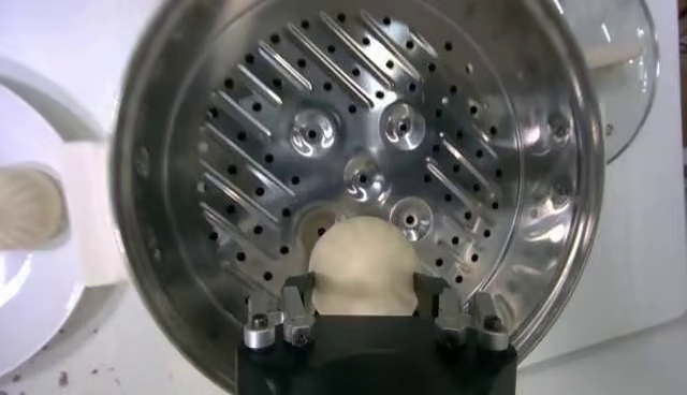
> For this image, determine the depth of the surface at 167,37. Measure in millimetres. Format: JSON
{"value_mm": 176}
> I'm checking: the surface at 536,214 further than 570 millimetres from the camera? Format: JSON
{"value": false}
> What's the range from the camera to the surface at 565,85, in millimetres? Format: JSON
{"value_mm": 239}
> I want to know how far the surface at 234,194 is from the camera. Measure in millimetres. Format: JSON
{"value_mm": 251}
